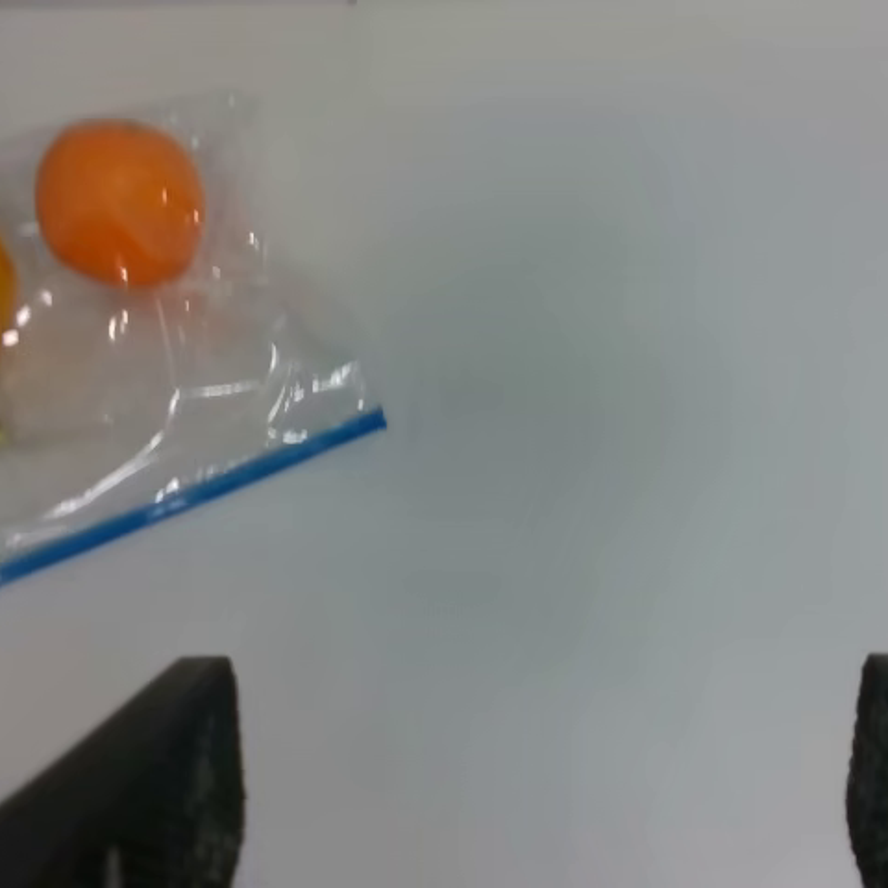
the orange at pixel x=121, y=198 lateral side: left
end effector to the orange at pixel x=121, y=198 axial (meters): 0.408
